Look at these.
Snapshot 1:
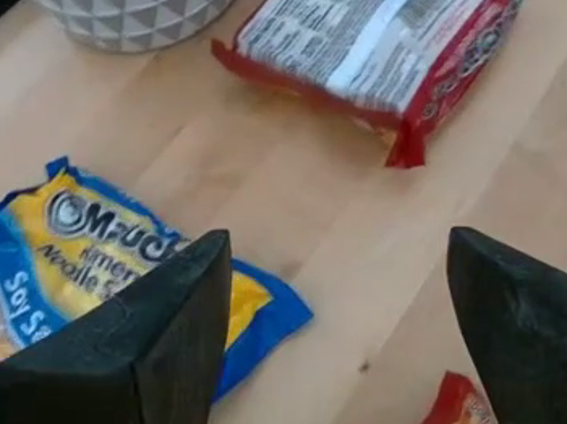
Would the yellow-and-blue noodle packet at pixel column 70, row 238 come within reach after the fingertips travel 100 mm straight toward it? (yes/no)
No
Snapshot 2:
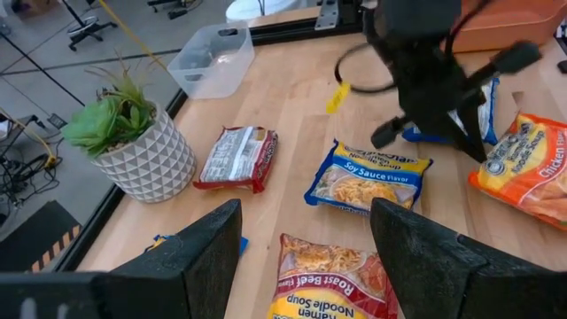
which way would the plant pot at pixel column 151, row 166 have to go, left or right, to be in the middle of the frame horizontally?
Right
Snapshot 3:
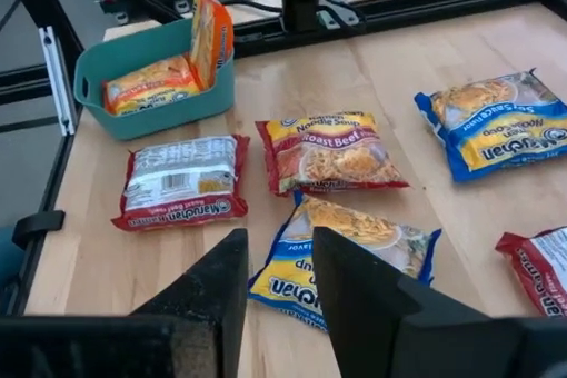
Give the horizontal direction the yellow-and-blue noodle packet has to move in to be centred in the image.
Left
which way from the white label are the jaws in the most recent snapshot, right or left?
Right
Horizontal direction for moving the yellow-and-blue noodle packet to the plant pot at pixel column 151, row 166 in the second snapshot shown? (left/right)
Left
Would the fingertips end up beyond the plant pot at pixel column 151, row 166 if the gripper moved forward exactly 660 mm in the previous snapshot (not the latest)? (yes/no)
Yes
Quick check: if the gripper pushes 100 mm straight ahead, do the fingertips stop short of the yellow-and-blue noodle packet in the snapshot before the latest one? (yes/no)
Yes
